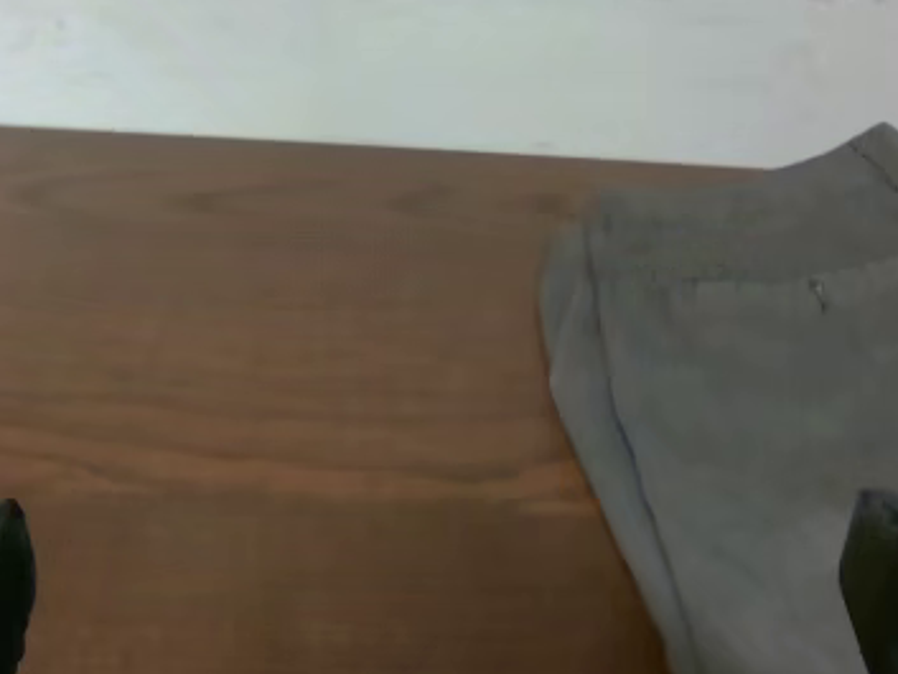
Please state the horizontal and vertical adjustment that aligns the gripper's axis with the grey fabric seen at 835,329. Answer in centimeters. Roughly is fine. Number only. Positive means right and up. [+20, -13]
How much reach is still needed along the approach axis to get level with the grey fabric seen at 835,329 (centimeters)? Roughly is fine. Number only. 29
